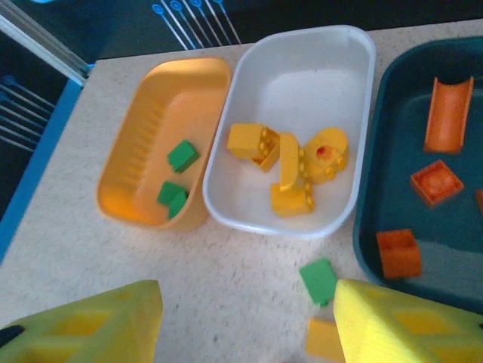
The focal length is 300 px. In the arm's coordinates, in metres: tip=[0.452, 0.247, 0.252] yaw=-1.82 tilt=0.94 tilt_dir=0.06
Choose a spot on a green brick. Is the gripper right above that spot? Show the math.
Green brick: at (318, 280)
Going straight down, the gripper lands at: (338, 308)
Gap right in the image ≈ -0.014 m
Gap up in the image ≈ 0.026 m
Image right, in the arm's axes = (cos(yaw), sin(yaw)) = (cos(-1.82), sin(-1.82)) = (-0.247, -0.969)
Image up, in the arm's axes = (-sin(yaw), cos(yaw)) = (0.969, -0.247)
Move = gap right * image right + gap up * image up = -0.014 * (-0.247, -0.969) + 0.026 * (0.969, -0.247) = (0.029, 0.007) m
Target = tip + move = (0.452, 0.247) + (0.029, 0.007) = (0.481, 0.254) m
Distance to move = sqrt(0.029^2 + 0.007^2) = 0.030 m
Lined up (within 0.02 m)? 0.030 >= 0.02, so no
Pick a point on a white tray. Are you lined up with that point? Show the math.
White tray: at (317, 76)
Going straight down, the gripper lands at: (338, 308)
Gap right in the image ≈ 0.012 m, after correcting for the viewing angle (in raw pixels, the point is left of the landing spot)
Gap up in the image ≈ 0.283 m
Image right, in the arm's axes = (cos(yaw), sin(yaw)) = (cos(-1.82), sin(-1.82)) = (-0.247, -0.969)
Image up, in the arm's axes = (-sin(yaw), cos(yaw)) = (0.969, -0.247)
Move = gap right * image right + gap up * image up = 0.012 * (-0.247, -0.969) + 0.283 * (0.969, -0.247) = (0.271, -0.082) m
Target = tip + move = (0.452, 0.247) + (0.271, -0.082) = (0.723, 0.165) m
Distance to move = sqrt(0.271^2 + (-0.082)^2) = 0.283 m
Lined up (within 0.02 m)? 0.283 >= 0.02, so no
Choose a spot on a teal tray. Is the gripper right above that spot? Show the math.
Teal tray: at (385, 113)
Going straight down, the gripper lands at: (338, 308)
Gap right in the image ≈ 0.076 m
Gap up in the image ≈ 0.182 m
Image right, in the arm's axes = (cos(yaw), sin(yaw)) = (cos(-1.82), sin(-1.82)) = (-0.247, -0.969)
Image up, in the arm's axes = (-sin(yaw), cos(yaw)) = (0.969, -0.247)
Move = gap right * image right + gap up * image up = 0.076 * (-0.247, -0.969) + 0.182 * (0.969, -0.247) = (0.158, -0.119) m
Target = tip + move = (0.452, 0.247) + (0.158, -0.119) = (0.610, 0.128) m
Distance to move = sqrt(0.158^2 + (-0.119)^2) = 0.198 m
Lined up (within 0.02 m)? 0.198 >= 0.02, so no
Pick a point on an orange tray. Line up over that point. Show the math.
Orange tray: at (143, 128)
Going straight down, the gripper lands at: (338, 308)
Gap right in the image ≈ -0.252 m
Gap up in the image ≈ 0.258 m
Image right, in the arm's axes = (cos(yaw), sin(yaw)) = (cos(-1.82), sin(-1.82)) = (-0.247, -0.969)
Image up, in the arm's axes = (-sin(yaw), cos(yaw)) = (0.969, -0.247)
Move = gap right * image right + gap up * image up = -0.252 * (-0.247, -0.969) + 0.258 * (0.969, -0.247) = (0.312, 0.180) m
Target = tip + move = (0.452, 0.247) + (0.312, 0.180) = (0.764, 0.427) m
Distance to move = sqrt(0.312^2 + 0.180^2) = 0.360 m
Lined up before the move (within 0.02 m)? 0.360 >= 0.02, so no
